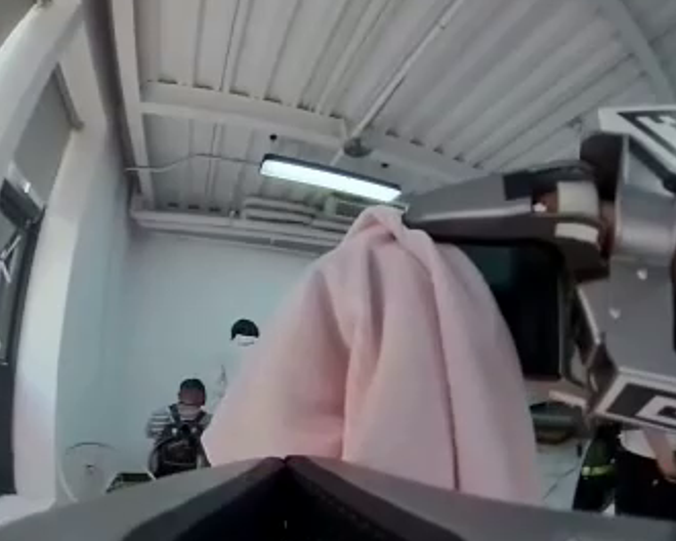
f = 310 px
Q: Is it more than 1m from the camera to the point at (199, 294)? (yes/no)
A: Yes
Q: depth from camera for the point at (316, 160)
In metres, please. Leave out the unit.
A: 2.701
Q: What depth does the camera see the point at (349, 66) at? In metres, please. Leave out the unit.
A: 1.815
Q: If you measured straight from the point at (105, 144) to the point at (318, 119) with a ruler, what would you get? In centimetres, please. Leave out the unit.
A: 145.9
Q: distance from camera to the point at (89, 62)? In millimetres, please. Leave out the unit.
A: 1113
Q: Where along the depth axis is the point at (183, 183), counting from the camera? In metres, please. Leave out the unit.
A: 2.799
